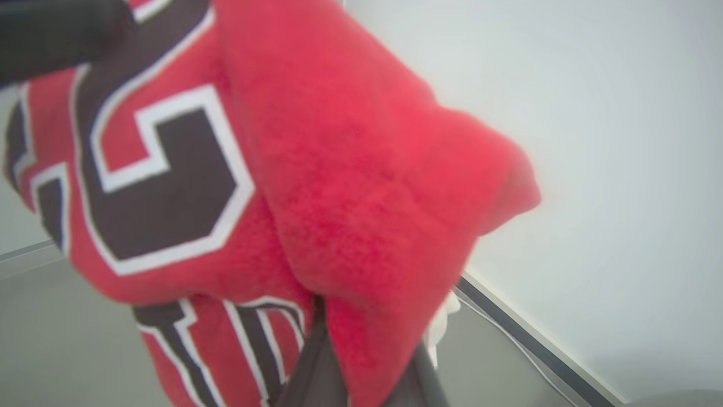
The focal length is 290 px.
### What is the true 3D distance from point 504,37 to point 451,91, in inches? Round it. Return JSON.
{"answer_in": 6}

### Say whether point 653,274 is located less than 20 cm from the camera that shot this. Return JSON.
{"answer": false}

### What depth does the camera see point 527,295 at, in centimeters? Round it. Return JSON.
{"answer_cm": 65}

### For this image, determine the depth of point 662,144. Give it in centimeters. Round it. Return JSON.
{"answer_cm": 41}

